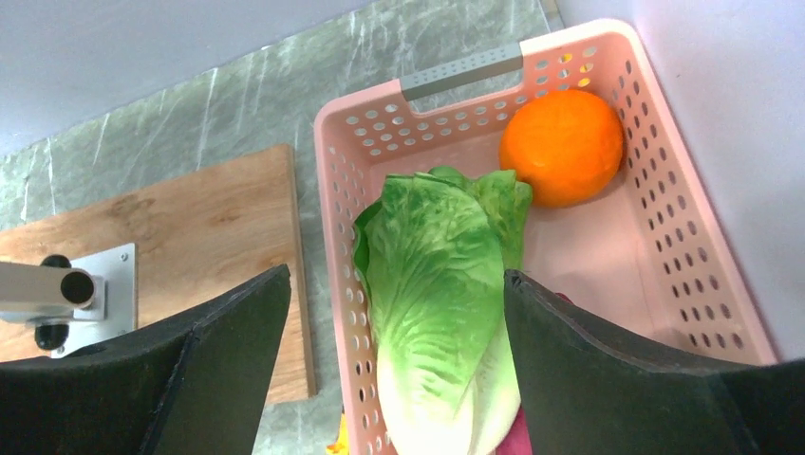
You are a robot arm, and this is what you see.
> What side-to-side motion aligns the claw with the wooden board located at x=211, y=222, in centimetres?
left: 17.9
> How far should the end effector advance along its axis to be level with the wooden board, in centimetres?
16.5
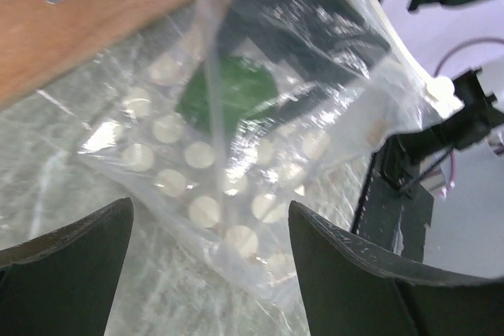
> What side-to-side motion aligns the claw with the wooden board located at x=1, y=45, in centimetres?
left: 19.9
> How far should the end effector advance along its axis to be level with the wooden board, in centimetres?
18.2
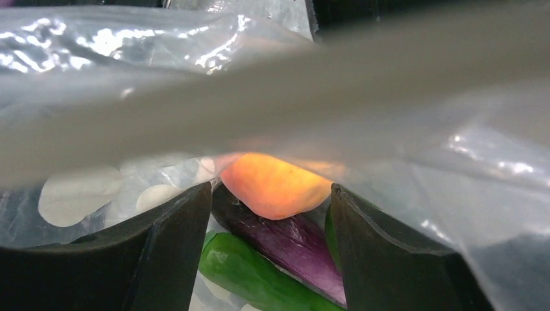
> What side-to-side motion aligns the claw with the purple eggplant located at x=287, y=240, in centimetres?
right: 1.1
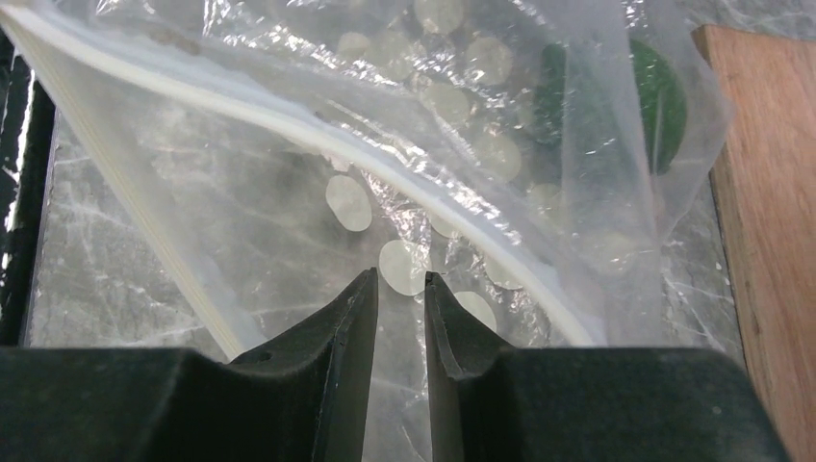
> What side-to-side motion aligns the claw with the wooden board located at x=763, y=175, in centimetres?
right: 22.9
